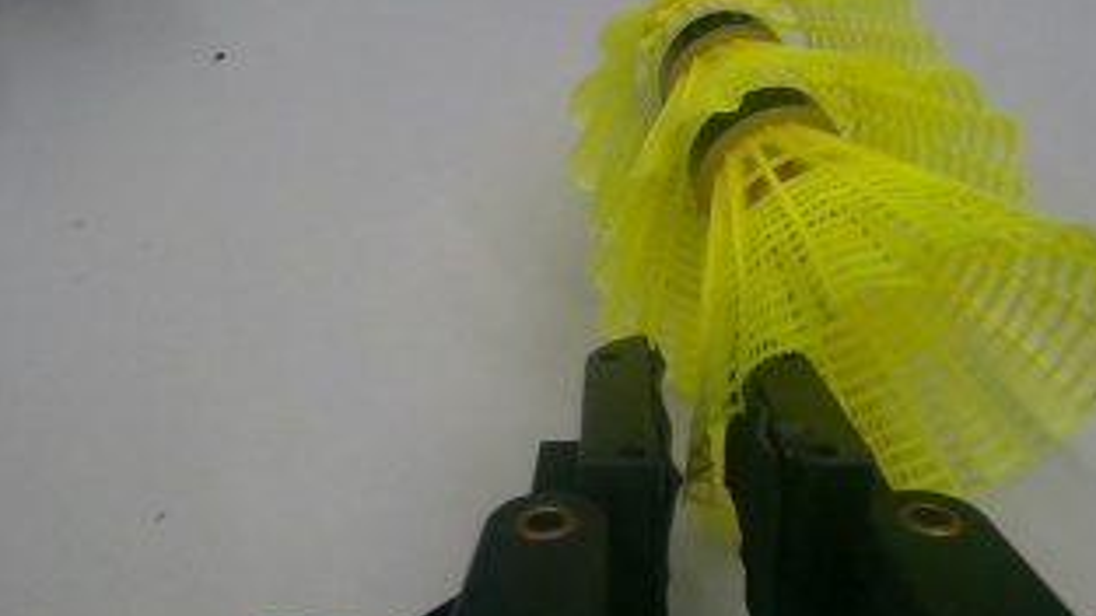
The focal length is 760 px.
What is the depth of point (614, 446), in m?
0.077
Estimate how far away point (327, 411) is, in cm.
13.5
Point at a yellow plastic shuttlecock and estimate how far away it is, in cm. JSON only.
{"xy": [852, 250], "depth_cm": 9.4}
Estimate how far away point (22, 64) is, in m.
0.187
